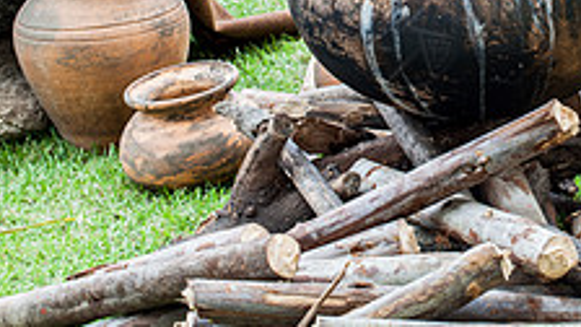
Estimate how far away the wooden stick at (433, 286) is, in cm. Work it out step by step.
Opposite edges: (370, 319), (505, 250)
Physical size ≈ 32.2 cm
Apparent size = √((505 - 370)² + (319 - 250)²) = 152 px
Focal length ≈ 2590 px
Distance = focal length · physical size / apparent size = 2590 · 32.2 / 152 = 548.7 cm
